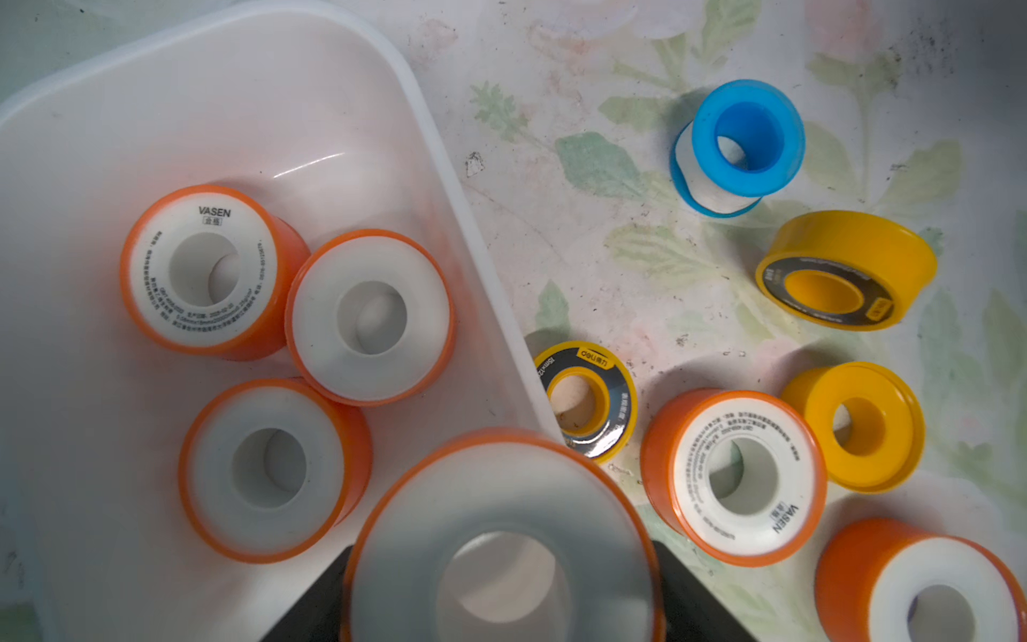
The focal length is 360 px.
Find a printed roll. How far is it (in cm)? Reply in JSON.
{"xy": [205, 226], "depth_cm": 15.5}
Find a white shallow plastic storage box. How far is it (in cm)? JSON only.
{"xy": [269, 101], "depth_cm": 15.0}
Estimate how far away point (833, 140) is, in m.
0.20
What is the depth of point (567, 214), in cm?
18.8
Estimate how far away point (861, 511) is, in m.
0.18
